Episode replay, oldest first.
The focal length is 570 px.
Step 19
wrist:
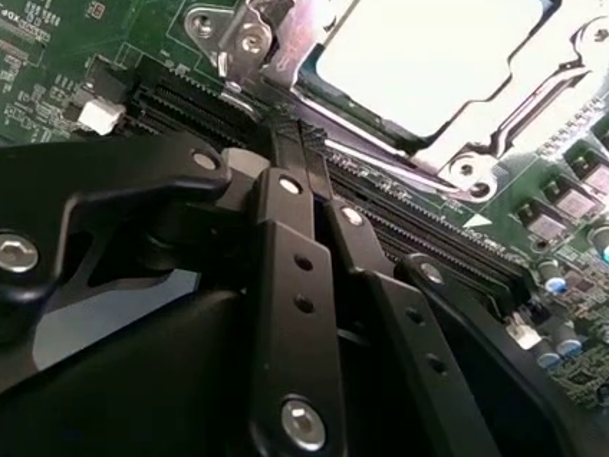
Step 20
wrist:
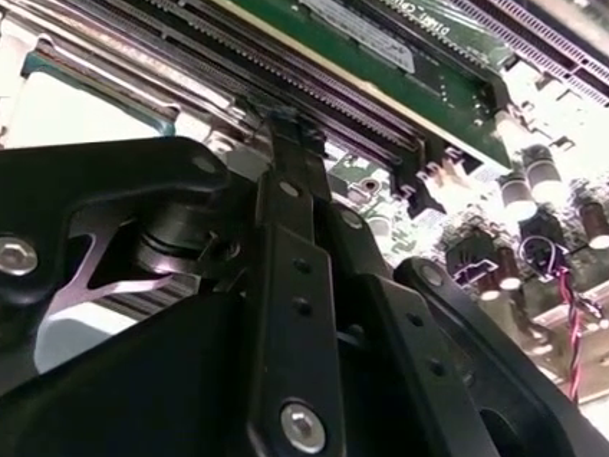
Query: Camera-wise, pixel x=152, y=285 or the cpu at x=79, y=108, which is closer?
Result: pixel x=152, y=285
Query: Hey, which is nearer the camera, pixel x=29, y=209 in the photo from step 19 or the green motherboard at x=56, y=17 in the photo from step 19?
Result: pixel x=29, y=209 in the photo from step 19
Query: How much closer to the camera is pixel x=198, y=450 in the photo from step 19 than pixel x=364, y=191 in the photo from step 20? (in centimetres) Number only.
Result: 10.9
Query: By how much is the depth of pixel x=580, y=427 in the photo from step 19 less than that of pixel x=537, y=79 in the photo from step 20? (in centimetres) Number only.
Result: 4.4
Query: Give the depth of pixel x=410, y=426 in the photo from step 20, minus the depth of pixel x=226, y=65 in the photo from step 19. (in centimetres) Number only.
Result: -6.7
